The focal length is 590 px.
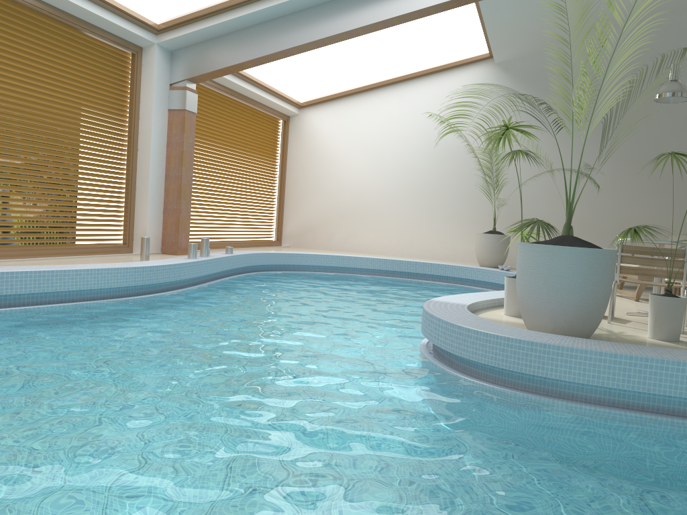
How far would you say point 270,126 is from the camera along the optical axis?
528 inches

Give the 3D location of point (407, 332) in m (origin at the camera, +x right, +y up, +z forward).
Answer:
(0.58, -0.68, 5.36)

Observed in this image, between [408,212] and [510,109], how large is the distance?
297 cm

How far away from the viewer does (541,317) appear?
4.02 meters

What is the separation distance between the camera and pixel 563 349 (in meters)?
3.46

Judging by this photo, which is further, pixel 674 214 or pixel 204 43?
pixel 674 214

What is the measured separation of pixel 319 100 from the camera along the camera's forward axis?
13350 mm

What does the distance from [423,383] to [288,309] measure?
9.11 feet

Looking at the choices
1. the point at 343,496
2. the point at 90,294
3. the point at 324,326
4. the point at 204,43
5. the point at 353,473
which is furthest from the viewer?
the point at 204,43

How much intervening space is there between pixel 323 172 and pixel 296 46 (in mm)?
5311

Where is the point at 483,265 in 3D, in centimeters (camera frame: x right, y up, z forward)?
(269, -16, 1143)

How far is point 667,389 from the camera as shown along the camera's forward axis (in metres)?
3.29

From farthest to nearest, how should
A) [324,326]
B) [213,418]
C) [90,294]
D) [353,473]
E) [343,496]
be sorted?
[90,294] > [324,326] > [213,418] > [353,473] > [343,496]

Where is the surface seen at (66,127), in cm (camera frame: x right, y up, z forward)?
(-361, 169, 774)

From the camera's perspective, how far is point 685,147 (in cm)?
1122

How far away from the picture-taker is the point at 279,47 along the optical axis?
330 inches

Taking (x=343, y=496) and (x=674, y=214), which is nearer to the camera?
(x=343, y=496)

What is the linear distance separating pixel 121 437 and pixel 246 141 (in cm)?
1051

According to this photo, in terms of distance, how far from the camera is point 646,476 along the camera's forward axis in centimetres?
247

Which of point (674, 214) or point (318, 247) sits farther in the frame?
point (318, 247)

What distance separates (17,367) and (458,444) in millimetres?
2509

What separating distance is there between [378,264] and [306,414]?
7792 mm

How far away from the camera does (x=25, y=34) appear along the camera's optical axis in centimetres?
703
